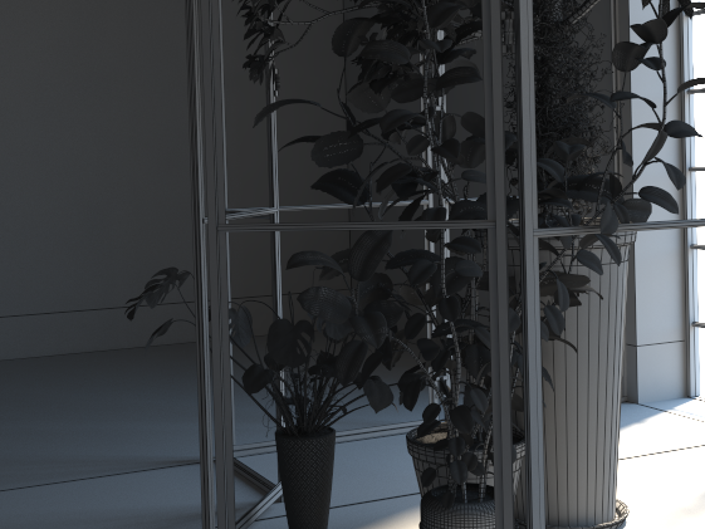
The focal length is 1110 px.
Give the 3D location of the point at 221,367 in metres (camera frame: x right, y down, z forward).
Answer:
(-0.37, 0.29, 3.13)

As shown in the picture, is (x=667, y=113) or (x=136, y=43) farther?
(x=136, y=43)

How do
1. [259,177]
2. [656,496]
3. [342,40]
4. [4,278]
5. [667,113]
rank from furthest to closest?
1. [259,177]
2. [4,278]
3. [667,113]
4. [656,496]
5. [342,40]

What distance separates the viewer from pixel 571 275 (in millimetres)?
3273

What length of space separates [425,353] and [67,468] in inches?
95.2

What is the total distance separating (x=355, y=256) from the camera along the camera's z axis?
10.0 feet

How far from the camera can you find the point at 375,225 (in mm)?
2984

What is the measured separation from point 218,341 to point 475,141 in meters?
1.13

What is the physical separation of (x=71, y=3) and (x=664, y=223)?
6.04 metres

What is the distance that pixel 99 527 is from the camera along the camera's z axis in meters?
4.22

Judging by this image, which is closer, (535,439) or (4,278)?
(535,439)

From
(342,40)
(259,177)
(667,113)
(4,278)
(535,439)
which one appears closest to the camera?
(535,439)

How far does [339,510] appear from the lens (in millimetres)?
4355

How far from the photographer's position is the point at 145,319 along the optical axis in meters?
8.48

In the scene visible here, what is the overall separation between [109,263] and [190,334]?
851 millimetres

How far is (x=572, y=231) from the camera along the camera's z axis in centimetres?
297

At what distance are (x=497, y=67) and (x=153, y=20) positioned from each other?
596cm

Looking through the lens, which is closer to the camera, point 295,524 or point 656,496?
point 295,524

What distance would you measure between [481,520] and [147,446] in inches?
94.4

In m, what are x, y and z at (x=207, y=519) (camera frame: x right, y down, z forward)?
(-0.47, 0.82, 3.63)

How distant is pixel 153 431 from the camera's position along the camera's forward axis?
226 inches

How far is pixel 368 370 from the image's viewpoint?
338 cm

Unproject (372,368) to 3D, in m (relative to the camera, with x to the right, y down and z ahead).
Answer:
(0.06, 0.31, 3.36)
